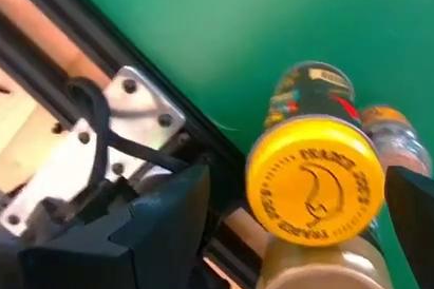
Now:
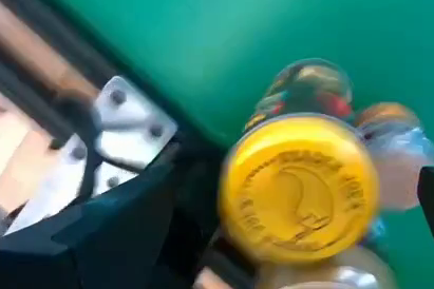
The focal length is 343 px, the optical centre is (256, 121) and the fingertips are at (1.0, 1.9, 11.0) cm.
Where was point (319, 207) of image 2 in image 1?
[329, 200]
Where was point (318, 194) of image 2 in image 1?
[329, 189]
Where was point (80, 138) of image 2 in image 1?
[88, 124]
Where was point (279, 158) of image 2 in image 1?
[298, 155]
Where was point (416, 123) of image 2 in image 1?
[408, 127]
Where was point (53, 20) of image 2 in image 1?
[66, 6]
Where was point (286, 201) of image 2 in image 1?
[301, 194]
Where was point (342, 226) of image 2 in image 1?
[348, 217]
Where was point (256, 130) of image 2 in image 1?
[276, 128]
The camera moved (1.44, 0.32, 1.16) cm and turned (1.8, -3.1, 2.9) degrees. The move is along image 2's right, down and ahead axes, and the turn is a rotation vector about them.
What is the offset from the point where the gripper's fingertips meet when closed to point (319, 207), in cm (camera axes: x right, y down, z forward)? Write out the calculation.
Match in image 1: (329, 200)
Lens distortion: small
With the camera's turn undone = (329, 200) rotated by (-1.8, 3.1, -2.9) degrees = (354, 208)
Disparity in x = 354 − 319 = 35 px
Pixels from centre = 354 − 256 = 98 px
Depth = (focal length × move right − pixels from centre × move ahead) / disparity = (343 × 1.44 − 98 × 1.16) / 35 = (493.92 − 113.68) / 35 = 380.24 / 35 = 10.9 cm
Right of the camera = (x − centre x) × depth / focal length = (319 − 256) × 10.9 / 343 = 2.0 cm
Down from the camera = (y − centre y) × depth / focal length = (207 − 121) × 10.9 / 343 = 2.7 cm
From the fingertips = (right, down, depth) − fingertips = (2.0, 2.7, 10.9) − (1.0, 1.9, 11.0) = (1.0, 0.8, -0.1) cm
Would closing now pinch that exact spot? yes
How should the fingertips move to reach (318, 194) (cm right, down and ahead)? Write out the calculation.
Match in image 1: (329, 189)
Lens distortion: small
With the camera's turn undone = (329, 189) rotated by (-1.8, 3.1, -2.9) degrees = (353, 197)
Disparity in x = 353 − 318 = 35 px
Pixels from centre = 353 − 256 = 97 px
Depth = (focal length × move right − pixels from centre × move ahead) / disparity = (343 × 1.44 − 97 × 1.16) / 35 = (493.92 − 112.52) / 35 = 381.4 / 35 = 10.9 cm
Right of the camera = (x − centre x) × depth / focal length = (318 − 256) × 10.9 / 343 = 2.0 cm
Down from the camera = (y − centre y) × depth / focal length = (194 − 121) × 10.9 / 343 = 2.3 cm
From the fingertips = (right, down, depth) − fingertips = (2.0, 2.3, 10.9) − (1.0, 1.9, 11.0) = (1.0, 0.4, -0.1) cm
Would closing now pinch that exact spot? yes
